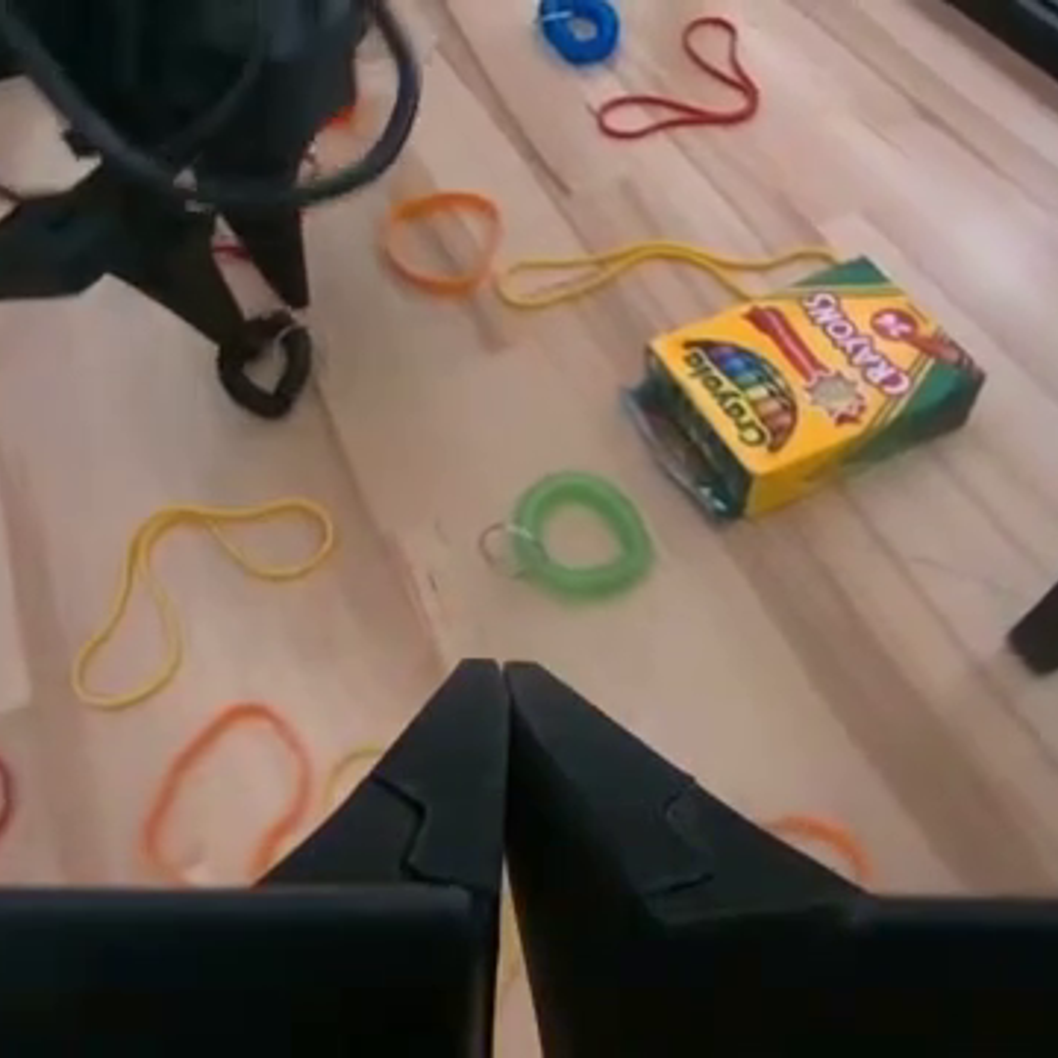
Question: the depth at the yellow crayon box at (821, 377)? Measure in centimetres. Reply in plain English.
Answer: From the lens, the yellow crayon box at (821, 377) is about 34 centimetres away.

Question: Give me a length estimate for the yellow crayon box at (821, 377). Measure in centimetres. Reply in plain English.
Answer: Based on the photo, the length of the yellow crayon box at (821, 377) is estimated at 11 centimetres.

